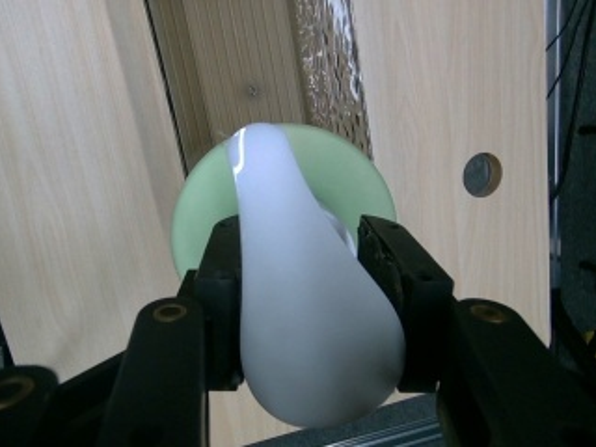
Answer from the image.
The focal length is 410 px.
Compared with pixel (x=405, y=75), is pixel (x=32, y=209) farther from the camera? Return JSON. -> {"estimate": false}
Please tell me whether pixel (x=116, y=315) or pixel (x=535, y=162) is farther from the camera. Return JSON. -> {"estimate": "pixel (x=535, y=162)"}
is pixel (x=123, y=166) further away than 0.5 meters from cam
Return JSON. -> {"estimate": false}
depth of pixel (x=28, y=75)
I need it in meters. Return JSON. -> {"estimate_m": 0.333}
Quick one: depth of pixel (x=226, y=101), in meters? Return JSON. -> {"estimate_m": 0.377}
